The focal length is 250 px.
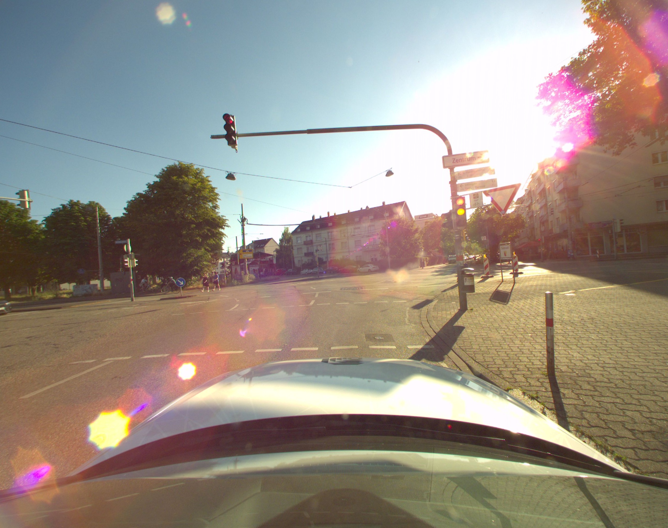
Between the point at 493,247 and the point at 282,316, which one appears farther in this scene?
the point at 493,247

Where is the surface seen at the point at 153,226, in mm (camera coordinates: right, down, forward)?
(-20286, -3917, 27330)

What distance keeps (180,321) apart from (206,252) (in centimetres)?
2765

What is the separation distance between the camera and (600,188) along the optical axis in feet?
101

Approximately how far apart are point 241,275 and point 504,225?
126 ft

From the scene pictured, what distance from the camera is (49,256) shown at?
3438 centimetres

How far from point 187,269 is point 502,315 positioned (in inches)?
1343

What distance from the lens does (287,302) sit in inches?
413

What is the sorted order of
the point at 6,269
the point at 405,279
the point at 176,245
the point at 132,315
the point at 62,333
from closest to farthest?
the point at 62,333, the point at 132,315, the point at 405,279, the point at 176,245, the point at 6,269

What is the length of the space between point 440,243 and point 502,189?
75.3m

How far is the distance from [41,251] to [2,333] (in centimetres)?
3724

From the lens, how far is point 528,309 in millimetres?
6071

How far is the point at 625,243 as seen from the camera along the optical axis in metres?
29.9

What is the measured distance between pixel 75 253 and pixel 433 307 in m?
49.0

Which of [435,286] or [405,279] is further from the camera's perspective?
[405,279]

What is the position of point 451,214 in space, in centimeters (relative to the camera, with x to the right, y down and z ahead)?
(328, -137, 726)

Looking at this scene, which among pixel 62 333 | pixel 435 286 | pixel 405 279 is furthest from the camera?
pixel 405 279

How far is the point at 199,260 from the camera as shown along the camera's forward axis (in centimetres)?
3128

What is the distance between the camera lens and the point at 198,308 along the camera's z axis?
34.8 feet

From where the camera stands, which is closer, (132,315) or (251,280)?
(132,315)

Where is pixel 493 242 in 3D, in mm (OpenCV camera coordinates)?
(24821, -3099, 40047)

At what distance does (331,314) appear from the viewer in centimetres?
749

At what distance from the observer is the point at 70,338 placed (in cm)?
700
